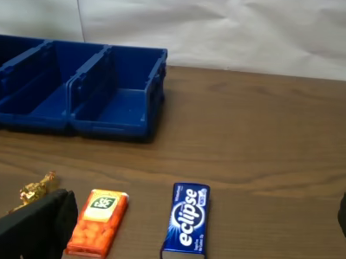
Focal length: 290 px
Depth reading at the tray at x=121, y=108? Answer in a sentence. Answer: The depth of the tray at x=121, y=108 is 45.0 centimeters.
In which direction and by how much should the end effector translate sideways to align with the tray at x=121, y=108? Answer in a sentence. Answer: Seen from the wrist camera, the tray at x=121, y=108 is offset from the fingertips by 14.7 centimeters left.
